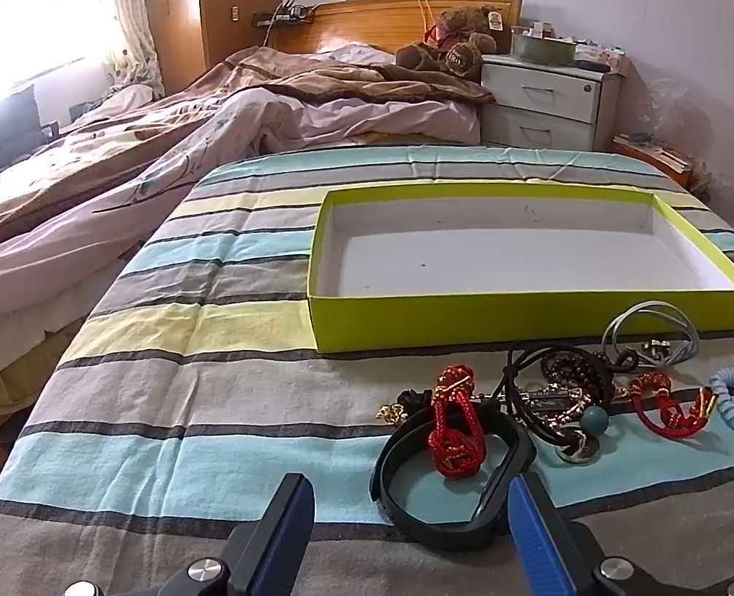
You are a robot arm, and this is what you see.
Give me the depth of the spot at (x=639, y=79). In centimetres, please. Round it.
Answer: roughly 134 centimetres
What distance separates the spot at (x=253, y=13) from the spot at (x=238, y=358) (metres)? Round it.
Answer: roughly 2.65 metres
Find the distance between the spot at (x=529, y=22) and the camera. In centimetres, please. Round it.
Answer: roughly 153 centimetres
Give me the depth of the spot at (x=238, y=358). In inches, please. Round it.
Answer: roughly 9 inches
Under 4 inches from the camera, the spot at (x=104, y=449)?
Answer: no
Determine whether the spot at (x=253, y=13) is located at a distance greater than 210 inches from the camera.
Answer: no
